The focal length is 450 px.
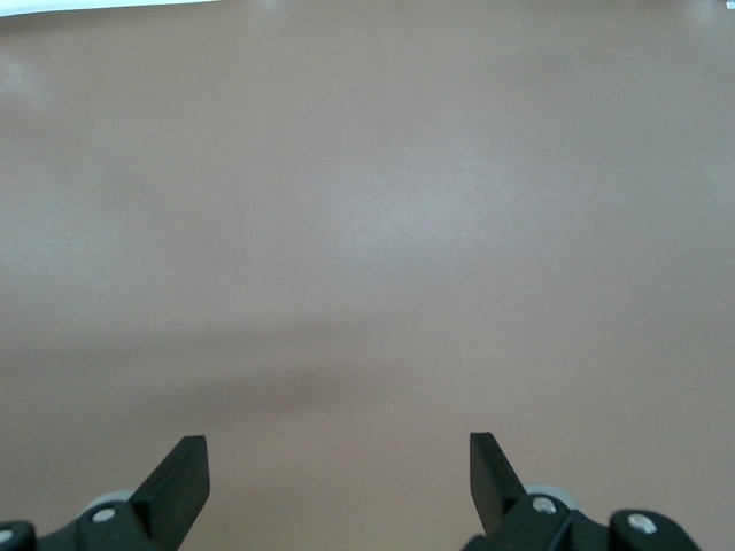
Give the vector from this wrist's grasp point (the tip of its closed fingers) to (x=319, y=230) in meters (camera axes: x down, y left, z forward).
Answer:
(-0.129, 0.064, 0.492)

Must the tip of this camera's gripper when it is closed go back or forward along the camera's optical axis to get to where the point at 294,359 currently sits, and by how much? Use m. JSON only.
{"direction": "forward", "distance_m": 0.495}

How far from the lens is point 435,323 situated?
26.21 inches

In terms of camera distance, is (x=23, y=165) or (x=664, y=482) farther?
(x=664, y=482)

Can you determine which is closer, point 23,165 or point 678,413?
point 23,165

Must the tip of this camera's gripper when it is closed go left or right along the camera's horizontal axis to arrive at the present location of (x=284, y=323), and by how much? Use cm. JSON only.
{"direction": "left", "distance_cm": 11.6}

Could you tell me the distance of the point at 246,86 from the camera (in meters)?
0.645

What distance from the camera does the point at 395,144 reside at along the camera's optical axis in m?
0.656

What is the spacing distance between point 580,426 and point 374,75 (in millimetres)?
616

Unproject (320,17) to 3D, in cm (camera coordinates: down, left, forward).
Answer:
(-38.1, 7.2, 64.7)

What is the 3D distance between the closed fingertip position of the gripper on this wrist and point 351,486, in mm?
564

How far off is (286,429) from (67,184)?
0.480 m

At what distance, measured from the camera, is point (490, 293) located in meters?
0.668

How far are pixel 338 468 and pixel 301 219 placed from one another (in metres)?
0.376

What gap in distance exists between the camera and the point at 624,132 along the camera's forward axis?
0.669m

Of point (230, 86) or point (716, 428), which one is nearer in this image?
point (230, 86)

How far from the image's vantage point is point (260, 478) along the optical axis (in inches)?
25.95

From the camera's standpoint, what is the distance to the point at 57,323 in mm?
641

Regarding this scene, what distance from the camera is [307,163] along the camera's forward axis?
0.652 meters

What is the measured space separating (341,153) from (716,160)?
1.882 ft

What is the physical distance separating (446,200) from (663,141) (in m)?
0.347

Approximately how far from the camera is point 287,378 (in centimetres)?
65.9

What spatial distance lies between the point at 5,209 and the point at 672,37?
3.350ft

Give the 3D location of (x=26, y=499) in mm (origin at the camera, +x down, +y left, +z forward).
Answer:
(324, 500, 643)

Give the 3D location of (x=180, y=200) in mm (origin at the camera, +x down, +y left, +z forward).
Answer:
(-112, 276, 646)
